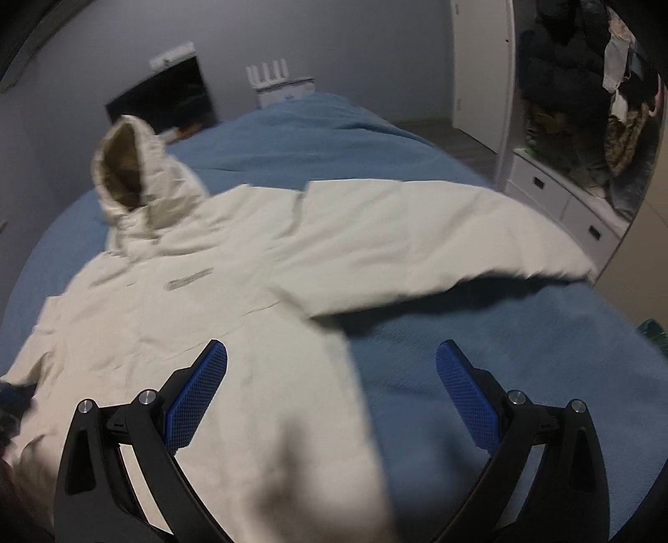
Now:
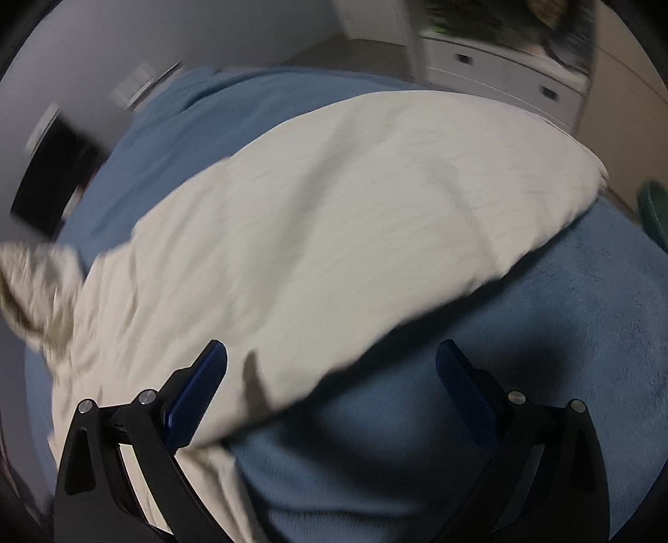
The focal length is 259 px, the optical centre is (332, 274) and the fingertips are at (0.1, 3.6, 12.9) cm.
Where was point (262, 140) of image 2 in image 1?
[430, 184]
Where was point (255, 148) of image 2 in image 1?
[425, 186]
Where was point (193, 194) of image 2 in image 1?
[381, 189]
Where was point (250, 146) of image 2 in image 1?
[421, 183]
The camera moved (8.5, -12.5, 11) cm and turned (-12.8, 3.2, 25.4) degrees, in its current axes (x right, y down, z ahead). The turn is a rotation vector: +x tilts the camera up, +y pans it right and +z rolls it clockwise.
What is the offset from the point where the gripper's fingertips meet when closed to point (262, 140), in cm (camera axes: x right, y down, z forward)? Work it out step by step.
Same point in image 1: (430, 184)
Lens distortion: too large to triangulate
Estimated depth ≈ 17.1 cm
Right of the camera ≈ -5.2 cm
Down from the camera ≈ -10.1 cm
From the fingertips = (right, down, depth) − fingertips = (-5.2, -10.1, 17.1) − (0.1, 3.6, 12.9) = (-5.3, -13.7, 4.2) cm
If I closed now, would that point be between the fingertips? no
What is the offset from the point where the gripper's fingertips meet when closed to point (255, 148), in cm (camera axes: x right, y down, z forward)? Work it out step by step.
Same point in image 1: (425, 186)
Lens distortion: too large to triangulate
Estimated depth ≈ 16.9 cm
Right of the camera ≈ -5.7 cm
Down from the camera ≈ -9.3 cm
From the fingertips = (right, down, depth) − fingertips = (-5.7, -9.3, 16.9) − (0.1, 3.6, 12.9) = (-5.8, -12.9, 4.0) cm
If I closed now, would that point be between the fingertips? no
